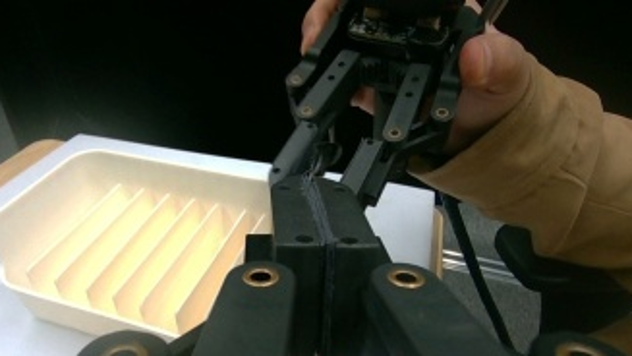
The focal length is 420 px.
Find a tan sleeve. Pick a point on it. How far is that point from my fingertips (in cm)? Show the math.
Where the fingertips would meet: pixel (298, 214), depth ≈ 10.8 cm
Tan sleeve: pixel (574, 173), depth ≈ 27.0 cm
Ahead = object depth - fingertip depth = 27.0 - 10.8 = 16.2 cm
Right of the fingertips ≈ 18.6 cm
Down from the fingertips ≈ -3.4 cm
Straight-line distance = √(ahead² + right² + down²) = √(16.2² + 18.6² + (-3.4)²) = 24.9 cm
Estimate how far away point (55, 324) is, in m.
0.36
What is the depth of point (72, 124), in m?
1.43
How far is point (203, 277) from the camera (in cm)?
31.4
